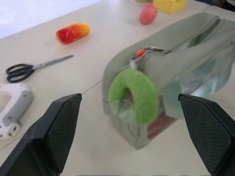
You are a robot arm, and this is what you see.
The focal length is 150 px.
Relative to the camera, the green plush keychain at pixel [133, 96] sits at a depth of 15 centimeters.
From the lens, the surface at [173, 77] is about 16 centimeters away.
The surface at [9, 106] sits 28 centimeters from the camera.
